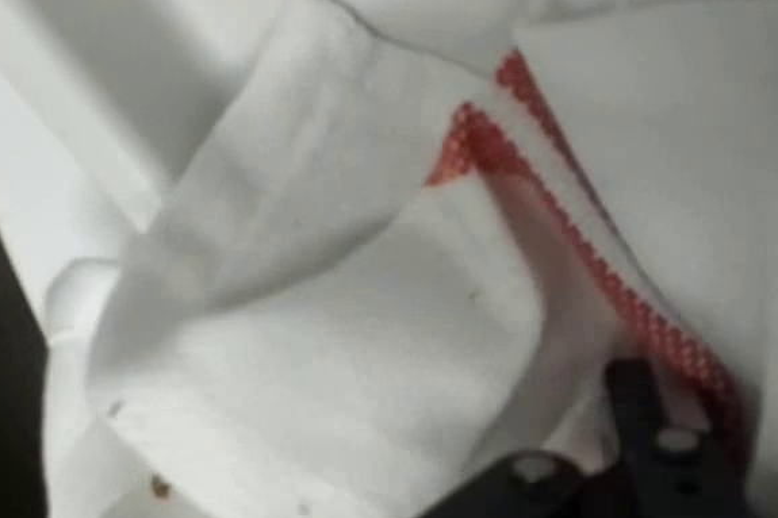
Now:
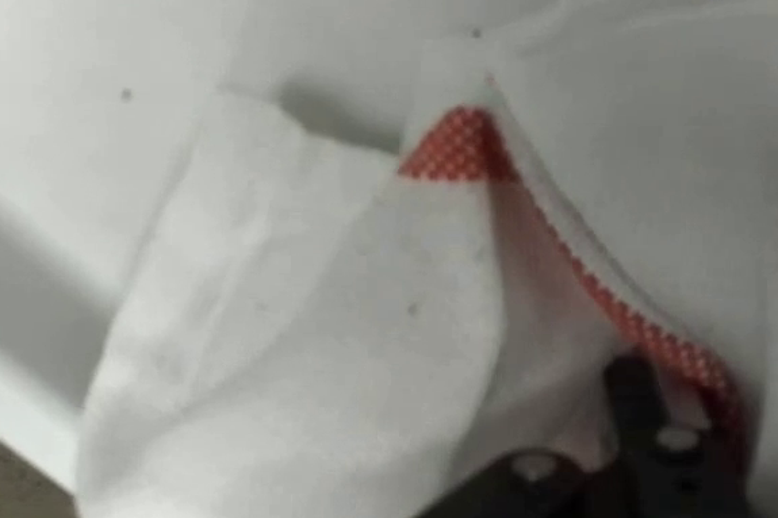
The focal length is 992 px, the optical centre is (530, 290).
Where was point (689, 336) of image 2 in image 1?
moved
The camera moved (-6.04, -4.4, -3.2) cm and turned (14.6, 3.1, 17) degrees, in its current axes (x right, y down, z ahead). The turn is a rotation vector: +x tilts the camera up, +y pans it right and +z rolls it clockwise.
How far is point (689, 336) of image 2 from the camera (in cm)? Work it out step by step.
Match in image 1: it moved, so can't triangulate
Depth ≈ 14.1 cm
